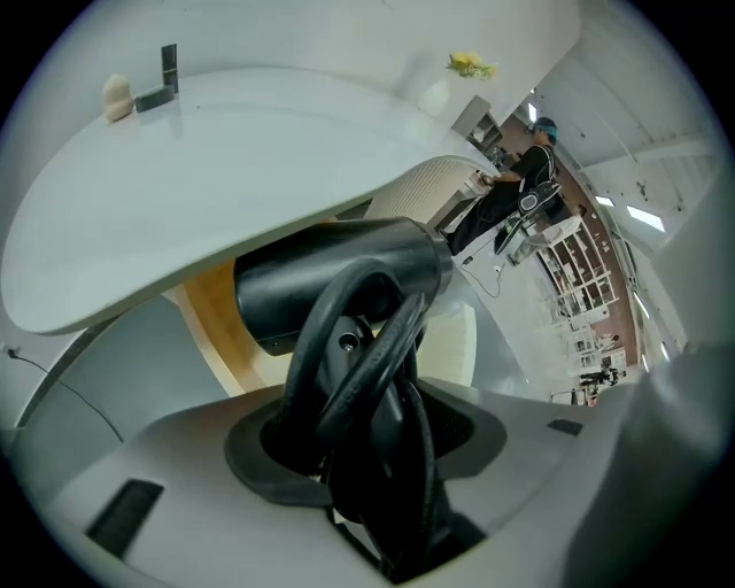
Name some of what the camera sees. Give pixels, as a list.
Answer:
- black hair dryer (334, 283)

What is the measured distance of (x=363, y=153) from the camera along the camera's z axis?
3.69 inches

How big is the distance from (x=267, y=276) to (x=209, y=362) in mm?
120

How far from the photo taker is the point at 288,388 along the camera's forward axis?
0.204ft

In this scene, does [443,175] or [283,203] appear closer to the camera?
[283,203]

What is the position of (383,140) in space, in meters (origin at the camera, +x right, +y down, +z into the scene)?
(0.015, -0.131, 0.117)

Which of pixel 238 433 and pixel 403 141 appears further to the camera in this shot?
pixel 403 141

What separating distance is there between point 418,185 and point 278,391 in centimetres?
73.0

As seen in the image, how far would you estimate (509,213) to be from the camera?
121.3cm

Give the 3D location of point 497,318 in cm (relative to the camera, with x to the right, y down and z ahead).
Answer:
(159.7, 27.7, 179.7)

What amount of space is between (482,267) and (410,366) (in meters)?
2.565

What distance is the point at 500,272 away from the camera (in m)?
2.217

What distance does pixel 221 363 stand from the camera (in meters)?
0.127

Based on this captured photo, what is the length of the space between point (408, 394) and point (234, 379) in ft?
0.499

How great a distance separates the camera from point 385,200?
711 mm

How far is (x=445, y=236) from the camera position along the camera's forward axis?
73.73 inches

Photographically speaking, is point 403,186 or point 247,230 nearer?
point 247,230

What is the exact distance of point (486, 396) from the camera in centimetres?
6.4
